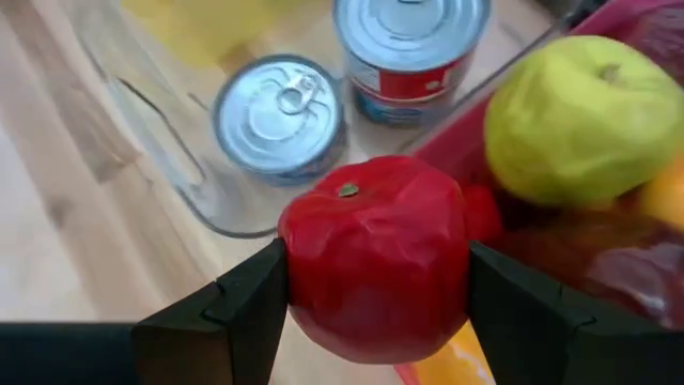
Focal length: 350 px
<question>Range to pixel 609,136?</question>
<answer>Around 5.1 inches.</answer>
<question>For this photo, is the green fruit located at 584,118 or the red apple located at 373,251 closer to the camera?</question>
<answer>The red apple.</answer>
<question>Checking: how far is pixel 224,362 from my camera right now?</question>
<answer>Around 2.4 inches.</answer>
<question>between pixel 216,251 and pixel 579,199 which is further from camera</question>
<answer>Pixel 216,251.</answer>
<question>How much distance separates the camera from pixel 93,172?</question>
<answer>Around 10.7 inches.</answer>
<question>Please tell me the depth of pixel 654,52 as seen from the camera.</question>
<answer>Around 6.9 inches.</answer>
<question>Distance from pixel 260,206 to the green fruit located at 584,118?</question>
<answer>Around 7.7 inches.</answer>
